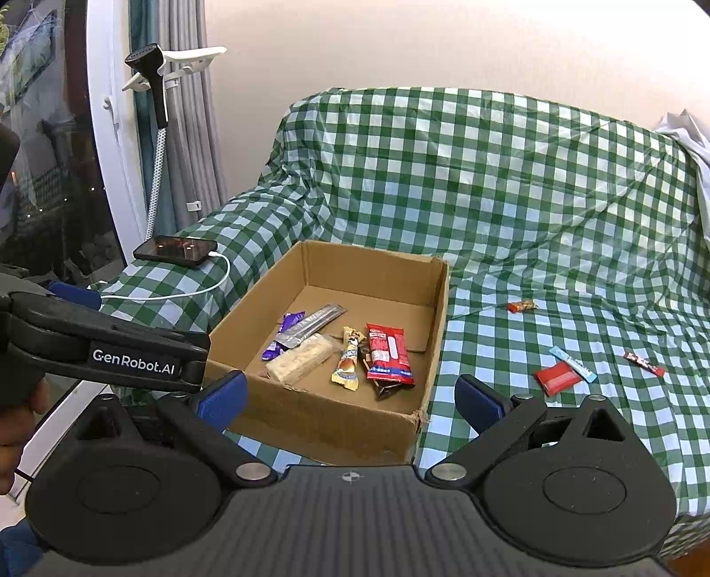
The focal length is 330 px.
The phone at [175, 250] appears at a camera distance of fifty-two centimetres.
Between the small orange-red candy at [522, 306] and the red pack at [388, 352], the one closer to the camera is the red pack.
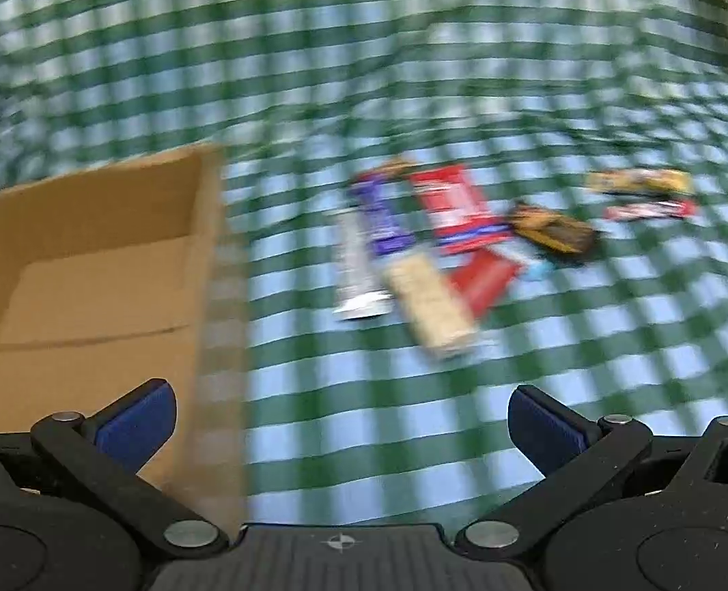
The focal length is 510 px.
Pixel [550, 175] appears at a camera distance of fifty-six centimetres.
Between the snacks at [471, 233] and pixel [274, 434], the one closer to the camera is pixel [274, 434].
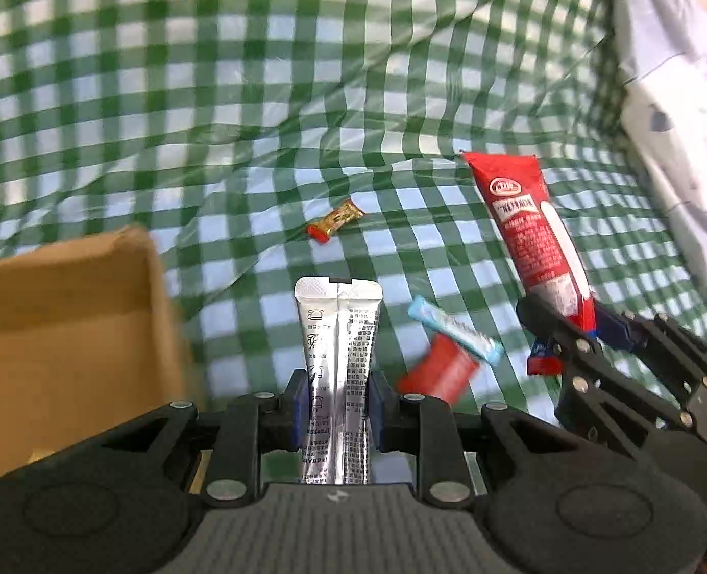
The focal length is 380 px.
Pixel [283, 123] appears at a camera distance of forty-two centimetres.
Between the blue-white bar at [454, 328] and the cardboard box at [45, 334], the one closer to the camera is the cardboard box.
